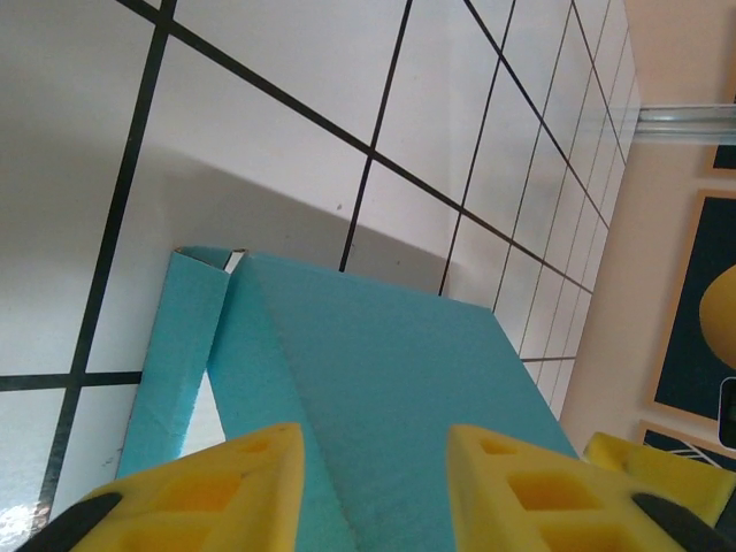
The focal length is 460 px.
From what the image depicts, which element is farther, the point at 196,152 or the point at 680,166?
the point at 680,166

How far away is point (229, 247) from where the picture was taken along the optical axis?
0.508ft

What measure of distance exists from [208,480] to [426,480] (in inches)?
2.53

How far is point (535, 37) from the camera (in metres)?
0.319

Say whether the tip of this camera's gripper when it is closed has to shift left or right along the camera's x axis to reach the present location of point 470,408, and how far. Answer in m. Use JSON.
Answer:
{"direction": "right", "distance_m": 0.037}

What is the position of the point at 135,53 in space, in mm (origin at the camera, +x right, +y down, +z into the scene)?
(-60, -59, 118)

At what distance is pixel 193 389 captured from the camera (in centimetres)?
12.5

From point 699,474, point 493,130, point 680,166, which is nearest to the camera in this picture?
point 699,474

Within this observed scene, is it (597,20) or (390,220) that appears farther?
(597,20)

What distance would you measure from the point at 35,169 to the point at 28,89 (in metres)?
0.018

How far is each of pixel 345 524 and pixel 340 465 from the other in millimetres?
12

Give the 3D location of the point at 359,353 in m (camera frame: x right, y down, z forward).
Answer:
(-0.002, 0.022, 0.132)

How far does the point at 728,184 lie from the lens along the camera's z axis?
643 mm

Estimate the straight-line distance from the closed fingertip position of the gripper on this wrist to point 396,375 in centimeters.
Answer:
4.6

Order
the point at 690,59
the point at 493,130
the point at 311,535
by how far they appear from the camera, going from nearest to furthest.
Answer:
the point at 311,535
the point at 493,130
the point at 690,59

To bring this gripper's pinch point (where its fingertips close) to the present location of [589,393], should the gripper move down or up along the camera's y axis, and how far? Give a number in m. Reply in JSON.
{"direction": "down", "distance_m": 0.143}

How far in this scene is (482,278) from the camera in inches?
13.14

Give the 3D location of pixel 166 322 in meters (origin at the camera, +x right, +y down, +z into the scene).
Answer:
(-0.059, 0.013, 0.134)

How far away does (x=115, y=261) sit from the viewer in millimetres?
125

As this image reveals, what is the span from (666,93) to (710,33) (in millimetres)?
140

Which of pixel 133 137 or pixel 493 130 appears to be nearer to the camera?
pixel 133 137

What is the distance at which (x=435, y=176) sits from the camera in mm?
251

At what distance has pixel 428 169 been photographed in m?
0.243

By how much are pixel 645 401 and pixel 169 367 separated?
0.723 m

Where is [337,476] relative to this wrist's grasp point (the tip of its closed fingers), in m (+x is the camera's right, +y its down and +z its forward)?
(-0.007, 0.008, 0.002)

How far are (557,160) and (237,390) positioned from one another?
390 millimetres

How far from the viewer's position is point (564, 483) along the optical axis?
0.069m
